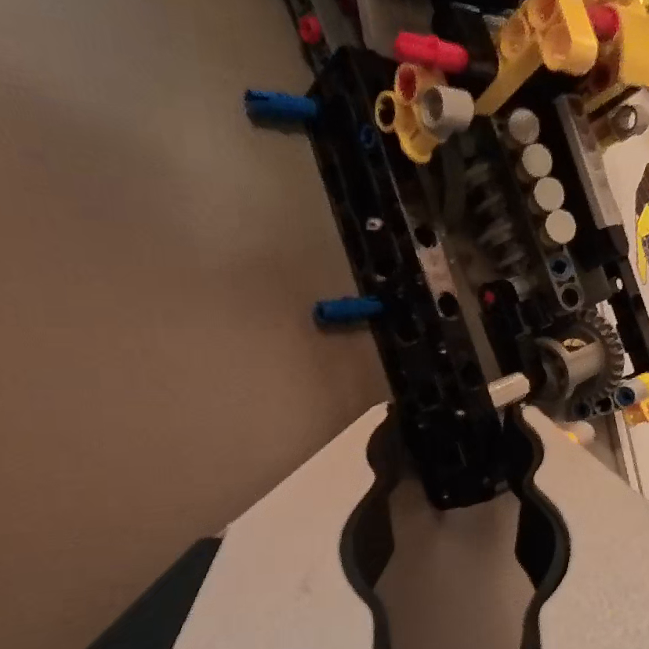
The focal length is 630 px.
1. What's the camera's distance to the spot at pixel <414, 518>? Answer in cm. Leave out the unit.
14.5
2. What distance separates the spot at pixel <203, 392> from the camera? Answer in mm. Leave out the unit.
132
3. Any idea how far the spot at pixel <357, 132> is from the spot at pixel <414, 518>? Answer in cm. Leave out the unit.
8.9
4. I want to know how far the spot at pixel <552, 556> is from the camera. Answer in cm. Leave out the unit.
8.6
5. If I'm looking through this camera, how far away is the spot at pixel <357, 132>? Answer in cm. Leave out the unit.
15.7
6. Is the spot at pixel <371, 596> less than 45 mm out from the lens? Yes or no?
no
